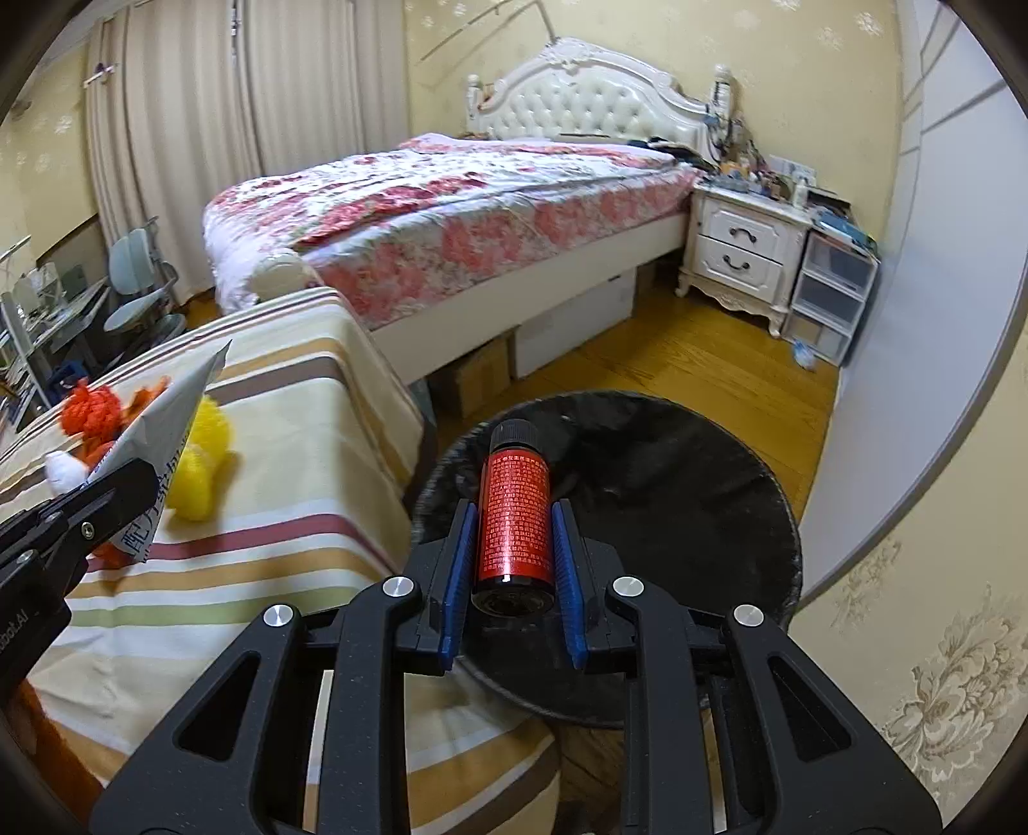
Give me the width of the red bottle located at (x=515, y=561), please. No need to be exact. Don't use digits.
two centimetres

